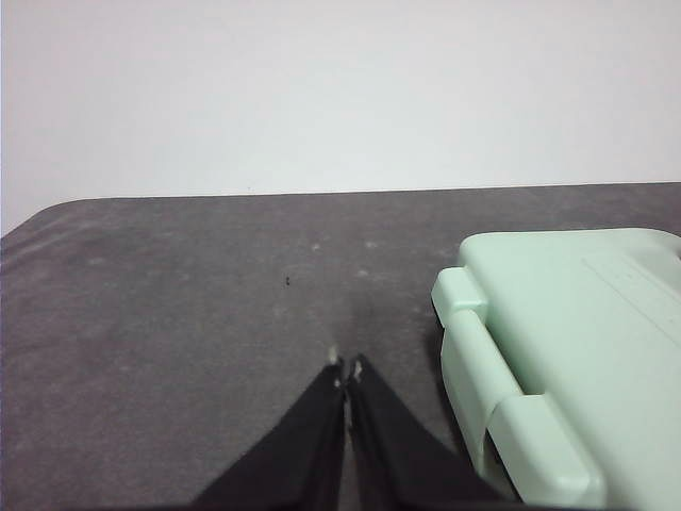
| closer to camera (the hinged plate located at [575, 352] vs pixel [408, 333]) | the hinged plate located at [575, 352] |
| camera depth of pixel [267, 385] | 341mm |
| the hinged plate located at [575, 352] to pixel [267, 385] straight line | 204mm |
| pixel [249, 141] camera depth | 694mm |
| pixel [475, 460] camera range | 253mm |
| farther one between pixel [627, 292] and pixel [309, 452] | pixel [627, 292] |
